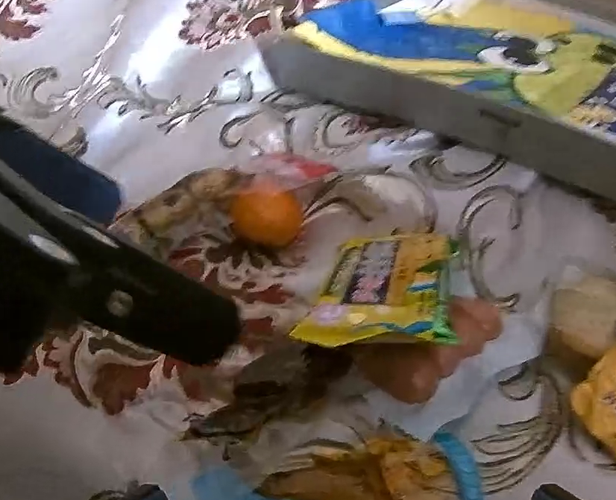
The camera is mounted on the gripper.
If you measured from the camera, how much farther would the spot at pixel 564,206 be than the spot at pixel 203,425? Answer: Approx. 4 inches.
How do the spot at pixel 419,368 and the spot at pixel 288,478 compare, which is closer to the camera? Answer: The spot at pixel 288,478.
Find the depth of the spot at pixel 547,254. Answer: Approx. 10 inches.
